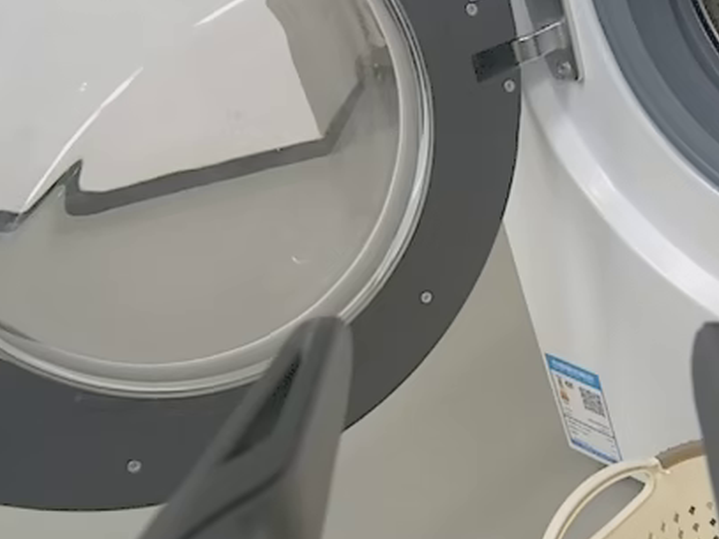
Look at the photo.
Operator: Compared with the surface at 158,349, is the surface at 672,294 closer to the camera? Return a boolean.
Robot: False
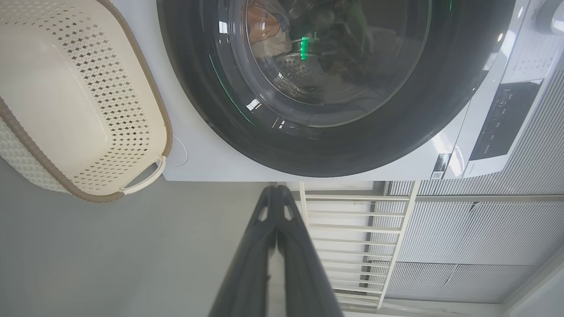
Operator: Compared with the surface at 458,85, is the surface at 82,240 closer to the camera? Return a boolean.
Robot: False
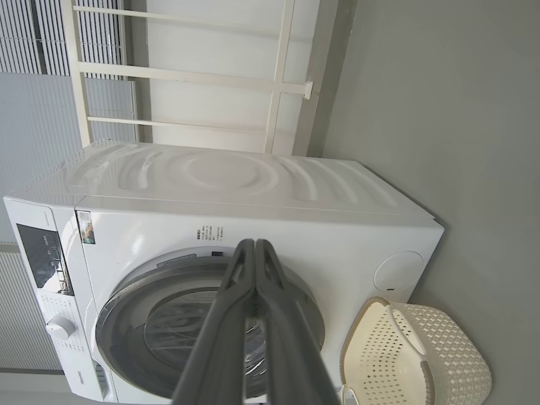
Operator: Compared with the surface at 76,268, is the white railing at 275,85 closer to the camera? Return a boolean.
Robot: False
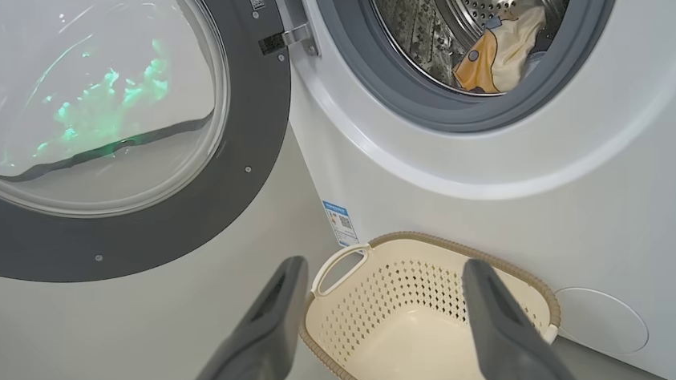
Operator: Compared with the white washing machine at 663,157, is the surface at 156,342 closer to the camera? Return a boolean.
Robot: False
